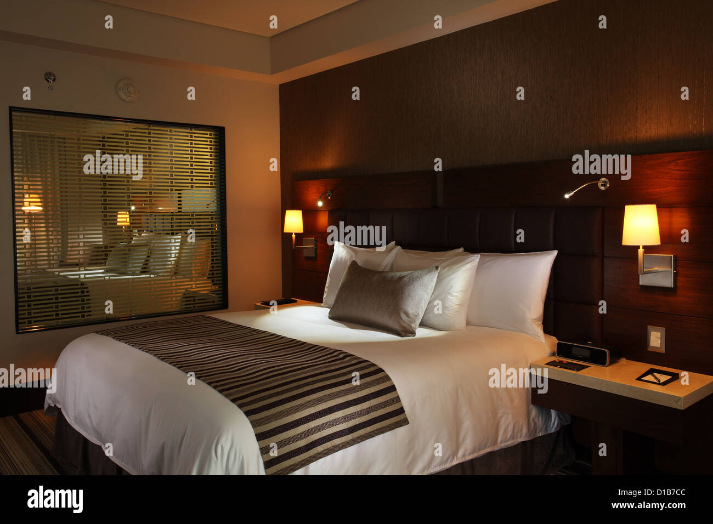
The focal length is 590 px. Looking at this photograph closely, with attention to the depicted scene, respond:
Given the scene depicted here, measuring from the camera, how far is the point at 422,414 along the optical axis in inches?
94.1

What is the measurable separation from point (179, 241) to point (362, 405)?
9.71ft

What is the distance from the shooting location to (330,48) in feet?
13.8

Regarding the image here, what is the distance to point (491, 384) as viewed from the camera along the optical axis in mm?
2689

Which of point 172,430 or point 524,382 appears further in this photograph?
point 524,382

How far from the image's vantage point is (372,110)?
4324mm

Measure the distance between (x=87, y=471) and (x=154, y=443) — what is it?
0.92 m

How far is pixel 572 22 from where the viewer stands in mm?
3098

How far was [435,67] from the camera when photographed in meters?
3.85

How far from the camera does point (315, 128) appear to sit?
4824 mm

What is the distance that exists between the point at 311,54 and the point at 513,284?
2.42 m

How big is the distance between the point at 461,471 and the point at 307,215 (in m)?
2.77

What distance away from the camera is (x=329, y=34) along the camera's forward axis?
422cm

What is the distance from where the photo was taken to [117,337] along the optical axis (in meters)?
3.02

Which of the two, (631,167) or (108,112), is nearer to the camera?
(631,167)

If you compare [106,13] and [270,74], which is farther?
[270,74]

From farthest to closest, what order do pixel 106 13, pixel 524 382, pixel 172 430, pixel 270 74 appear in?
1. pixel 270 74
2. pixel 106 13
3. pixel 524 382
4. pixel 172 430

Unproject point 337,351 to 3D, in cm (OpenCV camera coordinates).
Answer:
(-9, 40, 263)

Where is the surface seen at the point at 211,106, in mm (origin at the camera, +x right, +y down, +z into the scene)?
(-1172, -1265, 4797)

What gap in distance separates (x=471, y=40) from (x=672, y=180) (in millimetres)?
1534

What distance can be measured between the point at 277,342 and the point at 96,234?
6.92 feet

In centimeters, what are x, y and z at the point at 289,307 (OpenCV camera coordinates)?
(-46, 31, 405)

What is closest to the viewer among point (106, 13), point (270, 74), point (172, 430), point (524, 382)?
point (172, 430)
